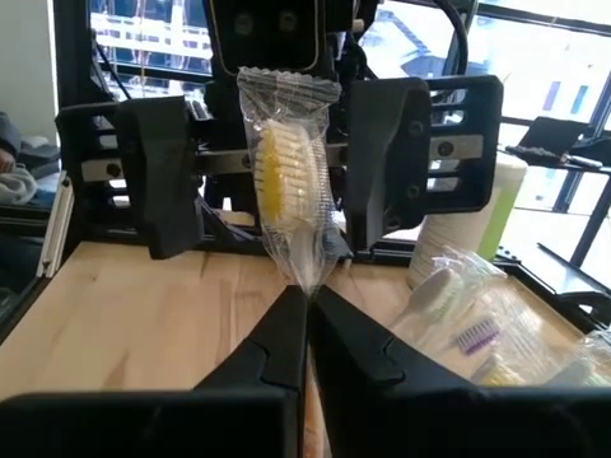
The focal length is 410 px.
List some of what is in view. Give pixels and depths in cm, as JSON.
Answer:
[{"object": "plastic-wrapped toothbrush", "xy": [288, 171], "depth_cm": 10.6}]

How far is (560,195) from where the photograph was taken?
3.777 m

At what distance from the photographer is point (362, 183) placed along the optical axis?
12.3 cm

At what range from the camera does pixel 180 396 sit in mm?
34

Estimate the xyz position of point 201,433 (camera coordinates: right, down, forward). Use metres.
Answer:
(-0.009, 0.018, 0.035)

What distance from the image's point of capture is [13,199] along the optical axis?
45.27 inches

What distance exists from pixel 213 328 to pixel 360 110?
380 mm

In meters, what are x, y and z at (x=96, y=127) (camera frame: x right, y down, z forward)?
(-0.094, -0.045, 0.177)

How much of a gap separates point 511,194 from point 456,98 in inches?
17.00

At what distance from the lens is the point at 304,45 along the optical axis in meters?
0.180

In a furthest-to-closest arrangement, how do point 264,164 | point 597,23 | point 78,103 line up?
point 597,23, point 78,103, point 264,164

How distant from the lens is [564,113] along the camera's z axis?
146.71 inches

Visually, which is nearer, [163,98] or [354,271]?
[163,98]

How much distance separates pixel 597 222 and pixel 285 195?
375.8cm

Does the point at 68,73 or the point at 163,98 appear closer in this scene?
the point at 163,98

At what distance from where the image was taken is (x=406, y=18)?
3384 millimetres

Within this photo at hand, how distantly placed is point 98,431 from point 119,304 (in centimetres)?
49.4

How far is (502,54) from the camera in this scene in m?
3.554
